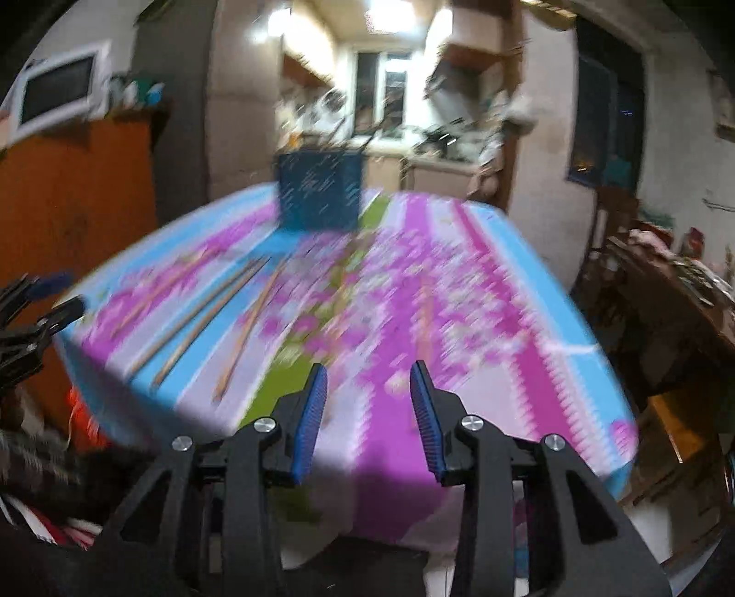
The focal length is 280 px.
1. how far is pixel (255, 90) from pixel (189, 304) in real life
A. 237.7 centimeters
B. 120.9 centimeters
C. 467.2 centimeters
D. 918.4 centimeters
B
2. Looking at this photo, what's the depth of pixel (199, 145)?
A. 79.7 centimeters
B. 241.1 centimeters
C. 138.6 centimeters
A
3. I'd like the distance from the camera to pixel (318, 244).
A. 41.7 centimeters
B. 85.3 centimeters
A
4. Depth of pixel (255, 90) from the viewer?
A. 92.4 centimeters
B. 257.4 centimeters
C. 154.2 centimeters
A
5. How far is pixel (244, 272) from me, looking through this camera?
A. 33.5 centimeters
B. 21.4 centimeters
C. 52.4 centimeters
A
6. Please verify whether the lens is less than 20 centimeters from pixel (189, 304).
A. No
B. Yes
A
